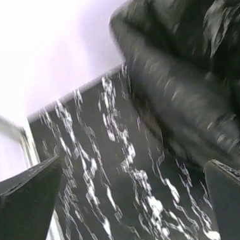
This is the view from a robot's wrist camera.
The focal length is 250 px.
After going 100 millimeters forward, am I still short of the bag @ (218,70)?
Yes.
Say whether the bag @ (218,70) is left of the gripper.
No.
